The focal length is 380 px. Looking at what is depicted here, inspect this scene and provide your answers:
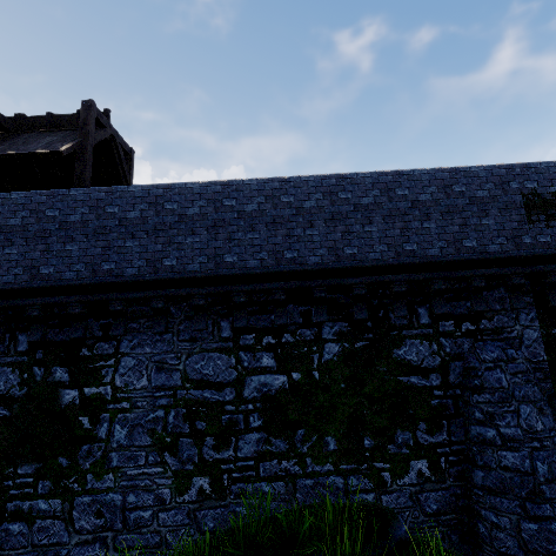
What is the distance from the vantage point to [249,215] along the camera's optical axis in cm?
963

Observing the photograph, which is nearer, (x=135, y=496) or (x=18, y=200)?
(x=135, y=496)

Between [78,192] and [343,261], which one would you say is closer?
[343,261]

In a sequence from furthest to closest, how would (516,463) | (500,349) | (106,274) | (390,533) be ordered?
(106,274), (500,349), (516,463), (390,533)

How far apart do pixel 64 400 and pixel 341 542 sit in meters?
7.22

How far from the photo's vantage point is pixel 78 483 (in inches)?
362

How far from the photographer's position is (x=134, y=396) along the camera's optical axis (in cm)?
947

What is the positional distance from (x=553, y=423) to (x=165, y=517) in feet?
28.9

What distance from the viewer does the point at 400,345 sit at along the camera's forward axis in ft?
30.5

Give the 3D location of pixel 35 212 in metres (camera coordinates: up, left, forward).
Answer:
(1.73, 6.16, 9.96)

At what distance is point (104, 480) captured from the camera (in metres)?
9.17

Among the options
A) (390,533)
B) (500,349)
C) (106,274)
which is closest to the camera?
(390,533)

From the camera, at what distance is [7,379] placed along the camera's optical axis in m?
9.72

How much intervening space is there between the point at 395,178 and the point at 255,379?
20.5 ft

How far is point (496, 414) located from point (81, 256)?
10414 millimetres

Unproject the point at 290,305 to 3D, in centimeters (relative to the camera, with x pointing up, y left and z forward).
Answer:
(-65, -35, 965)

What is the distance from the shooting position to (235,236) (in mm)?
9538

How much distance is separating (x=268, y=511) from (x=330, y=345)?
167 inches

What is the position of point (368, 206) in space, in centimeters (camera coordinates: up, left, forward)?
(188, -236, 949)

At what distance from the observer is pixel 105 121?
1235 cm

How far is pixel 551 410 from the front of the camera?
8813 millimetres

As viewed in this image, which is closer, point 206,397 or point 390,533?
point 390,533

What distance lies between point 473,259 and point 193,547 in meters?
8.11
